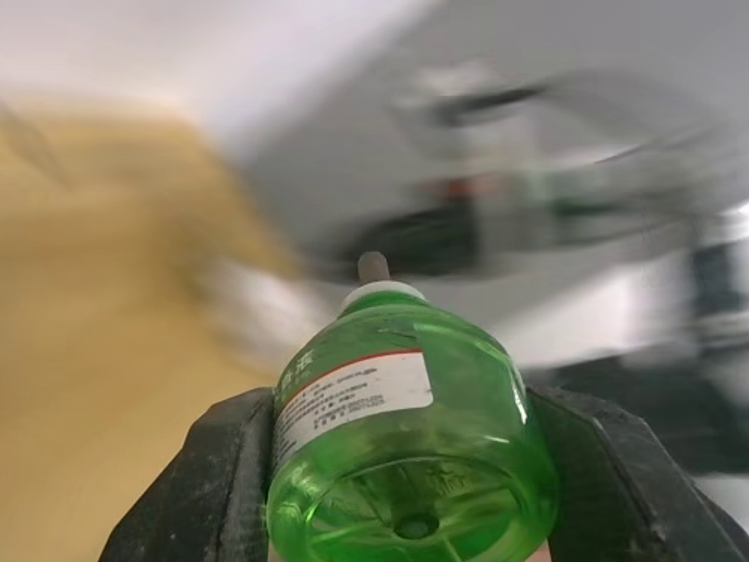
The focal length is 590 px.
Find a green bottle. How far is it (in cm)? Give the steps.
Pixel: (402, 457)
Opposite edges: (274, 430), (548, 451)
Apparent size = √((548 - 274)² + (451 - 430)²) = 275 px
True size ≈ 3.8 cm
Distance = focal length × true size / apparent size = 590 × 3.8 / 275 = 8.2 cm
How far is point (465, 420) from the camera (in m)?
0.075
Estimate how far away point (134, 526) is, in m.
0.064
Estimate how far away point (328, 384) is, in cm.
8.2
